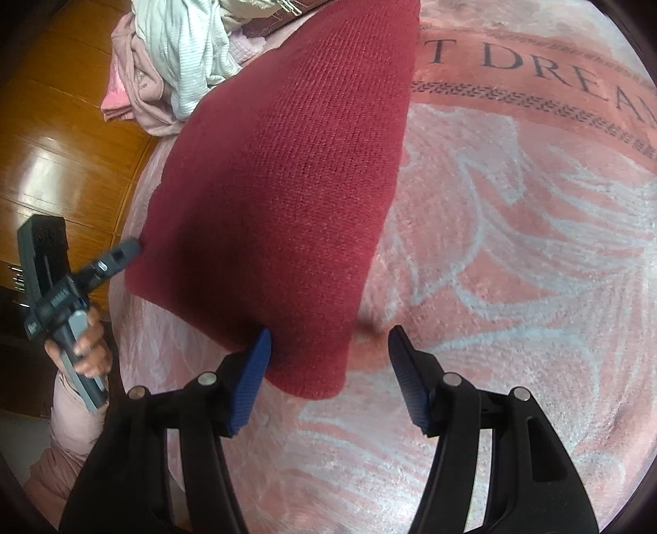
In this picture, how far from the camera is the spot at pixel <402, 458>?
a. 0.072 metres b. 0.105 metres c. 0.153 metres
b. 0.105 metres
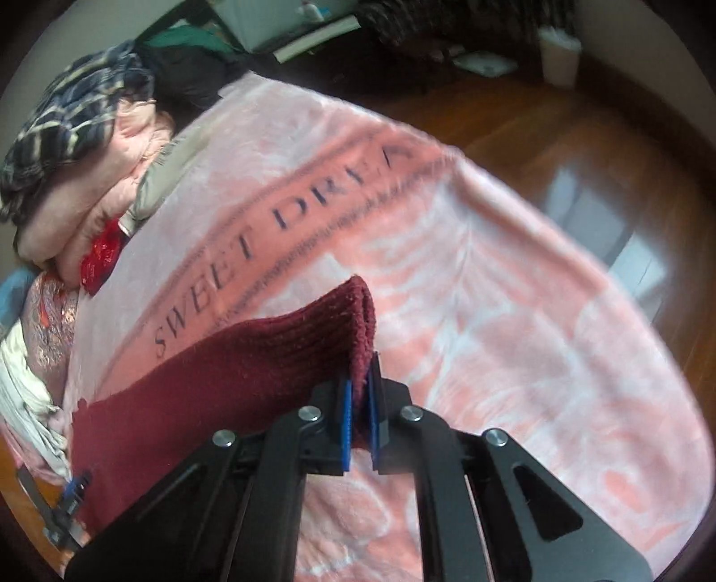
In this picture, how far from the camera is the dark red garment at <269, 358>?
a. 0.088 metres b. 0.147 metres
b. 0.147 metres
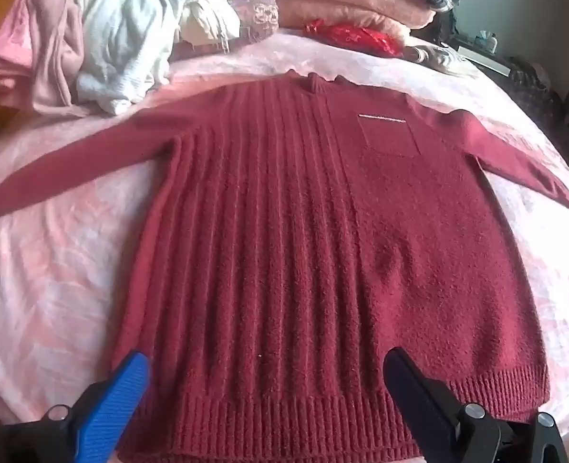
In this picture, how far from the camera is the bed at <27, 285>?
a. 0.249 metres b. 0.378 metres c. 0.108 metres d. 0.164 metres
a. 0.249 metres
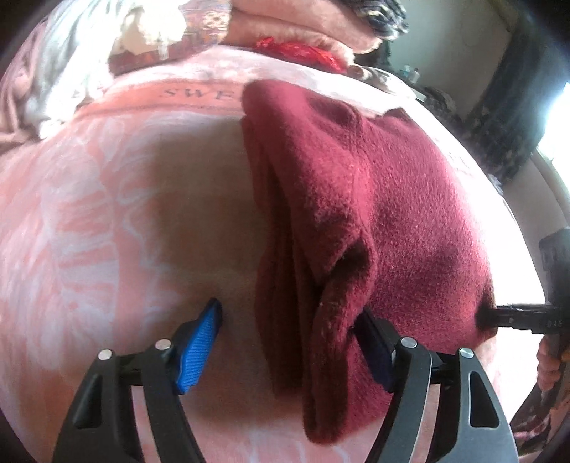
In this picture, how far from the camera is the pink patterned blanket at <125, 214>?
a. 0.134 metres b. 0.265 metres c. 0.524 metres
a. 0.134 metres
